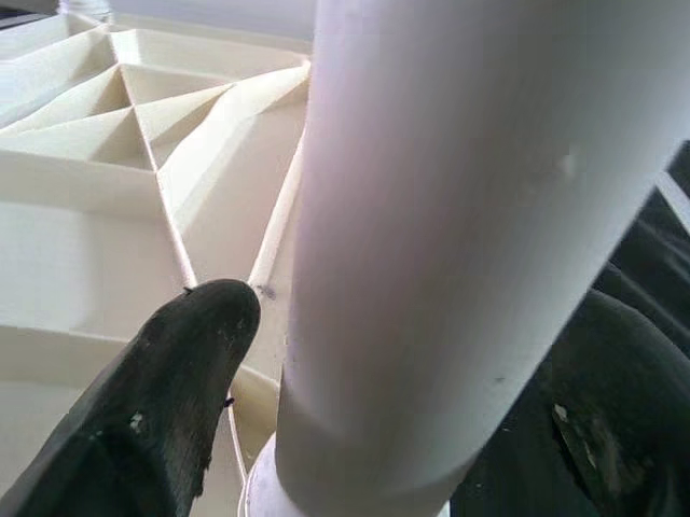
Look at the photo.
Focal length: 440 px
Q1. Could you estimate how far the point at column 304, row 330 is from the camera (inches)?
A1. Looks like 2.6 inches.

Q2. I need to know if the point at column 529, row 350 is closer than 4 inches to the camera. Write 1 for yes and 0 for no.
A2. 1

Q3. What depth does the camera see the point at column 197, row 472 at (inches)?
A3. It's 2.6 inches away.

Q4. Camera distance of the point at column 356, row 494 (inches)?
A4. The camera is 2.8 inches from the point at column 356, row 494.

